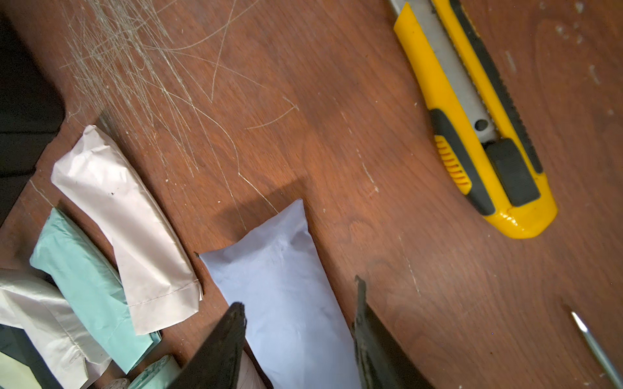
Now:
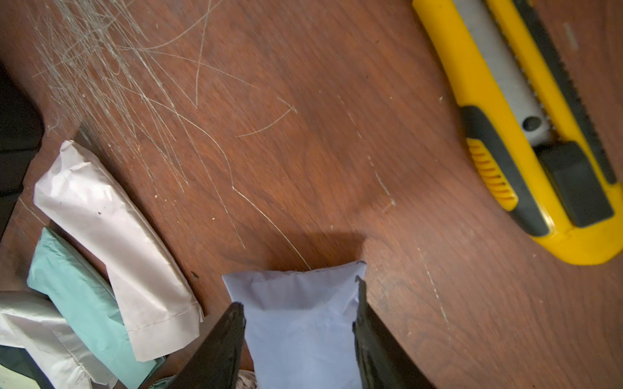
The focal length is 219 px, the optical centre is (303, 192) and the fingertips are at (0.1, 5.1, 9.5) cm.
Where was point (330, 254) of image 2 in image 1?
[322, 234]
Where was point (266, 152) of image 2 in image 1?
[270, 143]
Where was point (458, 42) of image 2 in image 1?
[427, 60]
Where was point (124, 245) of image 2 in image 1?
[133, 223]
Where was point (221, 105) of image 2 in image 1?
[234, 101]
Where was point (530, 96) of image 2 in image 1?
[479, 104]
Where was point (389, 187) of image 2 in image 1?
[373, 176]
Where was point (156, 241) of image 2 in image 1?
[163, 222]
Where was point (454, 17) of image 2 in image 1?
[423, 41]
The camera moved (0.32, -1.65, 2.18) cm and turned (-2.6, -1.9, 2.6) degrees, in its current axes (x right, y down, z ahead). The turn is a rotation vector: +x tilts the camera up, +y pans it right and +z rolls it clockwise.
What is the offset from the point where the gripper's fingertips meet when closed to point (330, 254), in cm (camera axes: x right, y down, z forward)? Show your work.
Match in image 1: (322, 234)
Lens distortion: small
Without the rotation = (322, 234) rotated by (2.6, 1.9, -2.6) degrees = (331, 223)
Parallax in y = 223 - 254 = -31 px
Pixels from centre = 223 - 192 = 31 px
Depth = (focal length * move down - pixels from centre * move ahead) / parallax = (219 * (-1.65) - 31 * 2.18) / (-31) = (-361.35 - 67.58) / (-31) = -428.93 / (-31) = 13.8 cm
Right of the camera ≈ 1.7 cm
Down from the camera ≈ 3.7 cm
Offset = (right, down, depth) - fingertips = (1.7, 3.7, 13.8) - (0.1, 5.1, 9.5) = (1.6, -1.4, 4.3) cm
Would closing now pinch that exact spot? no
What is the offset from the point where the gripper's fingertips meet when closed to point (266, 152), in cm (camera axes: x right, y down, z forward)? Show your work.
Match in image 1: (270, 143)
Lens distortion: small
Without the rotation = (270, 143) rotated by (2.6, 1.9, -2.6) degrees = (275, 134)
Parallax in y = 134 - 152 = -18 px
Pixels from centre = 134 - 192 = -58 px
Depth = (focal length * move down - pixels from centre * move ahead) / parallax = (219 * (-1.65) - (-58) * 2.18) / (-18) = (-361.35 - (-126.44)) / (-18) = -234.91 / (-18) = 13.1 cm
Right of the camera ≈ -2.2 cm
Down from the camera ≈ -2.2 cm
Offset = (right, down, depth) - fingertips = (-2.2, -2.2, 13.1) - (0.1, 5.1, 9.5) = (-2.3, -7.3, 3.6) cm
Would closing now pinch that exact spot? no
